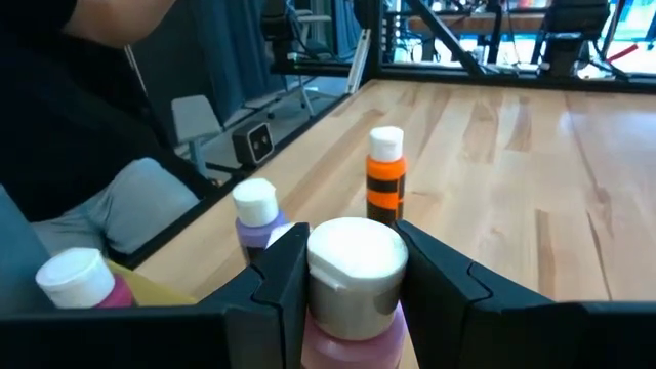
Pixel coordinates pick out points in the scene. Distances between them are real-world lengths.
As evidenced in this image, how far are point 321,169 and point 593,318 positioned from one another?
1.282 feet

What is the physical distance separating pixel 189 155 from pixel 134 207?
0.295 meters

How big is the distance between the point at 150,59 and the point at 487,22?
1.995m

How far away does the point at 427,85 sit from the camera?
69.6 centimetres

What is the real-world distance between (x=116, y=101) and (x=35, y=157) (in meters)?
0.229

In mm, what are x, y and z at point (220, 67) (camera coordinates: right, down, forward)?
(-876, -954, 2777)

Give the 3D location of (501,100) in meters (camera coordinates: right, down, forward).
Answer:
(0.314, -0.144, 0.592)

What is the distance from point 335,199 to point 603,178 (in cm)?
29.6

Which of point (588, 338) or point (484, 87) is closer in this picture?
point (588, 338)

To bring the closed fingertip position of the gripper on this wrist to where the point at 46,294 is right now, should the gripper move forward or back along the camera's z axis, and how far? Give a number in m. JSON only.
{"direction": "forward", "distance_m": 0.045}

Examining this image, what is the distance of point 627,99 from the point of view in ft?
1.812

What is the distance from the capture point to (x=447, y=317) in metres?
0.072

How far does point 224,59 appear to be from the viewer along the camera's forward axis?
280.3 cm

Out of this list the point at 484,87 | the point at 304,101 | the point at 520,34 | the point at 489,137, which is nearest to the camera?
the point at 489,137

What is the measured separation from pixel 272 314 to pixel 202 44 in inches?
113.47

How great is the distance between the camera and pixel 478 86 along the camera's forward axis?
26.44 inches

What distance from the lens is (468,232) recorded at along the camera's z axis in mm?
309

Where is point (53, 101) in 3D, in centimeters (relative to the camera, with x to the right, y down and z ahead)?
(-56.1, -16.4, 68.1)

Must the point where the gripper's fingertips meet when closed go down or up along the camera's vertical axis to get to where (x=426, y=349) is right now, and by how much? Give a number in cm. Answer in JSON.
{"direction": "down", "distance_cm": 2.3}

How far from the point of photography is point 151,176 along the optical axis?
2.601 ft

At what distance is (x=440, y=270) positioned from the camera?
0.074 metres

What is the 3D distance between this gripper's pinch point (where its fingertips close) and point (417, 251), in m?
0.027

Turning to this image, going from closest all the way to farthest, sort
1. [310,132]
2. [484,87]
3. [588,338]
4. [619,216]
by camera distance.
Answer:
[588,338]
[619,216]
[310,132]
[484,87]

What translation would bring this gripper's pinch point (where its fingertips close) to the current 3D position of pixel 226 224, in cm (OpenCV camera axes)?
(-11.4, 2.6, 23.6)

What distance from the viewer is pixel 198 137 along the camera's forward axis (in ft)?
2.499

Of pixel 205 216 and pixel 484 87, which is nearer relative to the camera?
pixel 205 216

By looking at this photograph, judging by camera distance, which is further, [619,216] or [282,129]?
[282,129]
